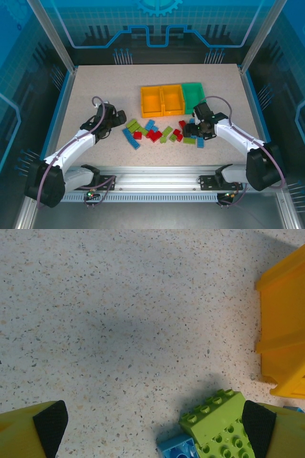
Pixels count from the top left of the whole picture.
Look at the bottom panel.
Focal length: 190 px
Prompt: How far the fingers are from the lime green brick located at 217,424? A rough figure will do. Use a full sentence.
Response: The Euclidean distance from the gripper fingertips to the lime green brick located at 217,424 is 105 mm.

